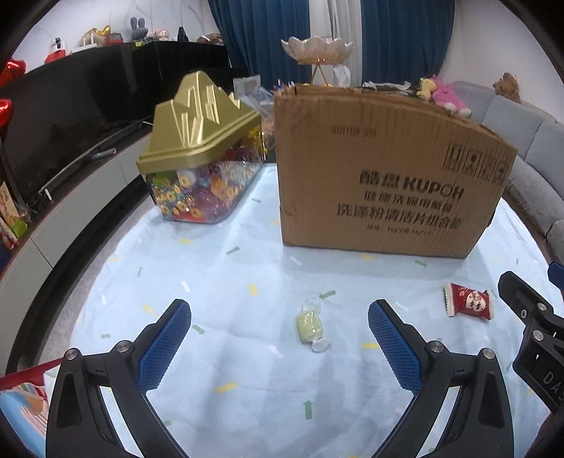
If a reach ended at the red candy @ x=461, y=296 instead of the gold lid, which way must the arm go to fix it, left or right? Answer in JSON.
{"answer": "left"}

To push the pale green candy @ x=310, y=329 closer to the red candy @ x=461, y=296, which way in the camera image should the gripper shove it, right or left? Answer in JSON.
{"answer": "right"}

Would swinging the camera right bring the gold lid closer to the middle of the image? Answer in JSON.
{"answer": "no"}

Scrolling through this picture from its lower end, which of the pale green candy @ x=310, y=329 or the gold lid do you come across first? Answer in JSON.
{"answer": "the pale green candy"}

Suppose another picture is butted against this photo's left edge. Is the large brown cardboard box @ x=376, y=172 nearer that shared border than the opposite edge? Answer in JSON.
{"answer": "no"}

